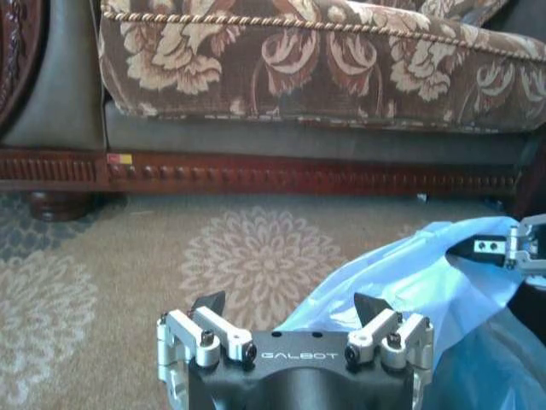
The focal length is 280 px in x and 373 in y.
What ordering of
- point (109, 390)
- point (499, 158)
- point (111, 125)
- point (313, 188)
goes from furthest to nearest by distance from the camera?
point (499, 158), point (313, 188), point (111, 125), point (109, 390)

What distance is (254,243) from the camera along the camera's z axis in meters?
0.789

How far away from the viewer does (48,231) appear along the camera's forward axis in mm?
704

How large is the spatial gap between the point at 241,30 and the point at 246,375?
583mm

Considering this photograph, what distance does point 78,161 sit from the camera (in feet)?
2.197

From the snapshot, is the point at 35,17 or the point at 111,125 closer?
the point at 35,17

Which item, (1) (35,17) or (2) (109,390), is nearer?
(2) (109,390)

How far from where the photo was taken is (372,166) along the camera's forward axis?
88.3cm

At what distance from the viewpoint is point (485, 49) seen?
29.94 inches

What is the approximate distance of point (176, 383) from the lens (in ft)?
0.518

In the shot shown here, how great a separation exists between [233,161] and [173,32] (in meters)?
0.285

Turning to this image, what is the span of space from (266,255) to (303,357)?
63.3 cm

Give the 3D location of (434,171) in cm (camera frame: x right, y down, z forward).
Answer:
(54.1, -9.5, 95.0)

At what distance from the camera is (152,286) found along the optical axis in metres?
0.630

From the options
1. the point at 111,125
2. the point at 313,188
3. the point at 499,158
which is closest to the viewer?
the point at 111,125

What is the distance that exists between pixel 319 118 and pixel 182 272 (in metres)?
0.438

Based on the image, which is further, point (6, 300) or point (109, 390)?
point (6, 300)

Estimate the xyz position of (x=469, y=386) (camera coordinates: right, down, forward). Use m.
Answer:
(0.194, 0.135, 0.278)

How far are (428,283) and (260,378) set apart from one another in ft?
0.643

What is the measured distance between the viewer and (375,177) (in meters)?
0.890

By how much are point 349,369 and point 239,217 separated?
760mm

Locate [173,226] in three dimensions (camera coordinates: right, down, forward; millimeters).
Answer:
(-295, 40, 789)

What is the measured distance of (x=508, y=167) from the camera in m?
1.031
